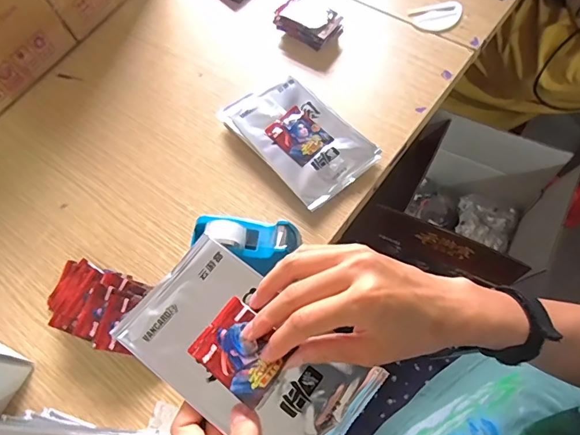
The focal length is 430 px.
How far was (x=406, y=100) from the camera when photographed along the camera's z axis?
548 millimetres

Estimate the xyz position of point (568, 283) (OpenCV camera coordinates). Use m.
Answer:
(0.803, 0.191, 1.200)

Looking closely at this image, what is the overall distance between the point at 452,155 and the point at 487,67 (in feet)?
0.79

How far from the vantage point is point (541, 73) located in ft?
2.83

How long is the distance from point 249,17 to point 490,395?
1.940 feet

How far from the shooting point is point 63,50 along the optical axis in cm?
64.3

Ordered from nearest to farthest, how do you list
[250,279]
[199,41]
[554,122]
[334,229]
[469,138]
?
[250,279] → [334,229] → [199,41] → [469,138] → [554,122]

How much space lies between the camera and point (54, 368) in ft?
1.47

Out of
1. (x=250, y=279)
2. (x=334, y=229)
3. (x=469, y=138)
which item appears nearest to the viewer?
(x=250, y=279)

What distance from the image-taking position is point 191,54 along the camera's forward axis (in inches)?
24.64

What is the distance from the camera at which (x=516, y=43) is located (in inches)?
34.70

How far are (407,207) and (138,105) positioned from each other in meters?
0.81

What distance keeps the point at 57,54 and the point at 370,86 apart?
449mm

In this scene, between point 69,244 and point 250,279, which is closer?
point 250,279

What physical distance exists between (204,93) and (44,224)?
0.853ft

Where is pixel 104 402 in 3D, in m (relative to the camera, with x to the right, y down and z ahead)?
(-0.184, 0.184, 0.427)

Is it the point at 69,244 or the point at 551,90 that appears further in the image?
the point at 551,90

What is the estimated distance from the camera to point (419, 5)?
0.64 meters

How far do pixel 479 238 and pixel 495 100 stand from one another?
357 millimetres

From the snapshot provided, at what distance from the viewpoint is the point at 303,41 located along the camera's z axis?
0.60 meters

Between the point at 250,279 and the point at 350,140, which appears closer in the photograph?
the point at 250,279

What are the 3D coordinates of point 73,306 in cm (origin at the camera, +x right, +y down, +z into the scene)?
(-21.1, 8.7, 42.5)

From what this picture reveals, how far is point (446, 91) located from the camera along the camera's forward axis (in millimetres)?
550
